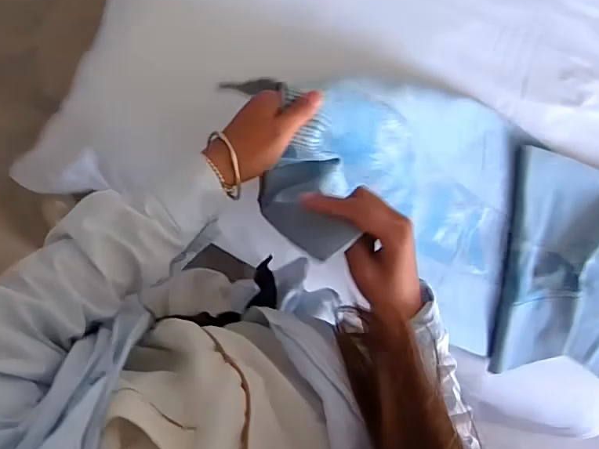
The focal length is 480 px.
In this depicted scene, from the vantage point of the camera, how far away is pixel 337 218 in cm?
40.3

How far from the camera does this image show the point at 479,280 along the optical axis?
90.8cm

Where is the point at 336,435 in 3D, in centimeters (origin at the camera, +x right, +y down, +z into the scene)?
(2.7, 11.8, 25.5)

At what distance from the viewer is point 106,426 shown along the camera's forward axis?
0.227 m

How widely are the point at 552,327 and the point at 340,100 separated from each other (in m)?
0.885

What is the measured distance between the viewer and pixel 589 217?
1.011 meters

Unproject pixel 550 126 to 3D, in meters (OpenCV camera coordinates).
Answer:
(0.589, -0.199, 0.974)

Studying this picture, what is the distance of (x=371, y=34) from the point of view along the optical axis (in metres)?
0.861

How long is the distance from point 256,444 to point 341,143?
29.9cm

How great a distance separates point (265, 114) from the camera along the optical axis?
40.4 cm

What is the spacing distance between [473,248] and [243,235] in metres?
0.455

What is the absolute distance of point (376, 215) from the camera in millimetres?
390

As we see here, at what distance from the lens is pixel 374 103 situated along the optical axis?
0.509 metres

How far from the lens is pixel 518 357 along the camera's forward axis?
995 mm

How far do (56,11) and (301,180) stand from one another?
1201 millimetres

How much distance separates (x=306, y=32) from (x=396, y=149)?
371 millimetres

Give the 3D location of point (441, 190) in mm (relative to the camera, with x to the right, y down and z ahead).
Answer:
(232, -50, 752)
